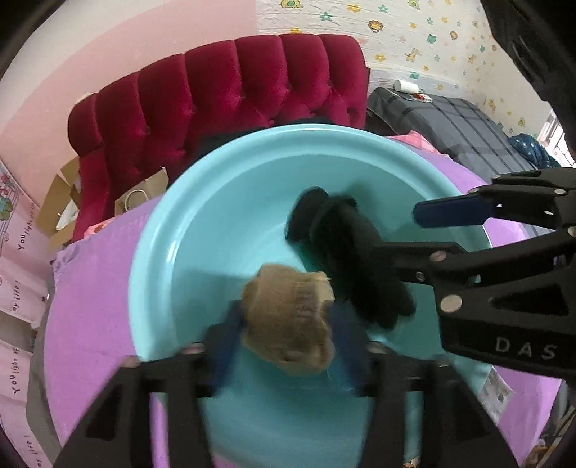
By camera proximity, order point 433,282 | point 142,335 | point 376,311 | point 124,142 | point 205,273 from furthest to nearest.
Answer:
point 124,142, point 205,273, point 376,311, point 142,335, point 433,282

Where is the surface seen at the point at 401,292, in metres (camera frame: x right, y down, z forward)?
(0.079, 0.029, 0.132)

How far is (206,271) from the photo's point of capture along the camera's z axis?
6.84 inches

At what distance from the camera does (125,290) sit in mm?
204

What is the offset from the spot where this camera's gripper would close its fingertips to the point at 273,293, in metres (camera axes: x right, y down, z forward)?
(-0.005, -0.010, -0.010)

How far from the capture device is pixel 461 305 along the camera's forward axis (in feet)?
0.148

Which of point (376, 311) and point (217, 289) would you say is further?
point (217, 289)

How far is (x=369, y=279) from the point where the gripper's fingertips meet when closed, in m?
0.064

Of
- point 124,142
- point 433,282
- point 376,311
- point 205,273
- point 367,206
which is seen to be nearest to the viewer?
point 433,282

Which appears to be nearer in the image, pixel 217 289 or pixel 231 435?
pixel 231 435

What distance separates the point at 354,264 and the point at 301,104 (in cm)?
79.9

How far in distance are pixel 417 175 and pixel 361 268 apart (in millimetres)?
109

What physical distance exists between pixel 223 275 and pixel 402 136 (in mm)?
425

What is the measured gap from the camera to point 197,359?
2.87 inches

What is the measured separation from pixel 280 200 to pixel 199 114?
0.663 metres

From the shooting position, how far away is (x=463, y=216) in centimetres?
10.0

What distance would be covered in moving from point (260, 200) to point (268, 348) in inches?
5.47

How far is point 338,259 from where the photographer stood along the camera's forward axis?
0.171 m

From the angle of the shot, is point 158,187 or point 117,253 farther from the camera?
point 158,187

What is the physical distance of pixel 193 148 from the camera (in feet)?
2.334

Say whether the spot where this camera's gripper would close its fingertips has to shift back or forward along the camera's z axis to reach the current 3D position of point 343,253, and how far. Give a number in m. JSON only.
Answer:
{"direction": "forward", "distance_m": 0.035}

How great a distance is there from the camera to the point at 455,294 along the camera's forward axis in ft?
0.167

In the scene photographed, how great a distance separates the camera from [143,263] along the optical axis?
124 millimetres

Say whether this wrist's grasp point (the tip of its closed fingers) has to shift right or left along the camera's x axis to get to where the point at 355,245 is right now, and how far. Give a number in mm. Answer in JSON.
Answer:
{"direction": "right", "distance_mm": 52}

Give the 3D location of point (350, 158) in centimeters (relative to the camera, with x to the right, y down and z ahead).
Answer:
(6.5, -8.8, 19.6)

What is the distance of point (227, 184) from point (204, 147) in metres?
0.541

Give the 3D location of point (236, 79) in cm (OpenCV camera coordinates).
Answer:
(-16.4, -59.3, 59.5)
